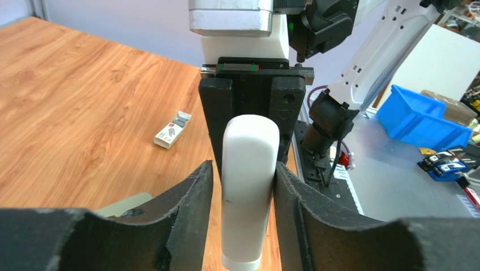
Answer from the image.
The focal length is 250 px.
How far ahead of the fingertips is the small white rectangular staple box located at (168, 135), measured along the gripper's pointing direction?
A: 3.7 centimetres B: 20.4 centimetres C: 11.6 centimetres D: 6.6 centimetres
B
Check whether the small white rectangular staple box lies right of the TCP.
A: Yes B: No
B
